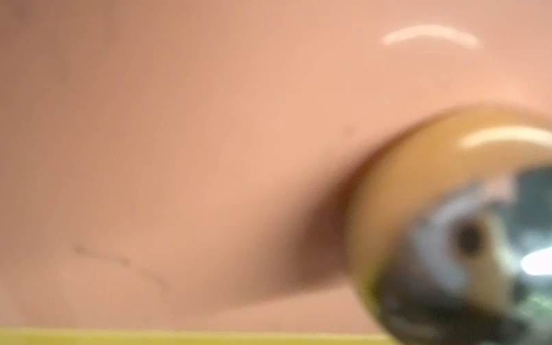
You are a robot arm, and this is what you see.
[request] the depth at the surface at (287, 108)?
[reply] 5.2 cm.
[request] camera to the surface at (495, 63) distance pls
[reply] 6.0 cm.
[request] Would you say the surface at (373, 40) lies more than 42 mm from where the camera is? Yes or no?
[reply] Yes.
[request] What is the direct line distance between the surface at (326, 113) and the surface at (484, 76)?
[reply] 1.9 cm.
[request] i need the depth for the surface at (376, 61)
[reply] 5.4 cm.
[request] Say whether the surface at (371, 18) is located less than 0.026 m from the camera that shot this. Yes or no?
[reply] No.
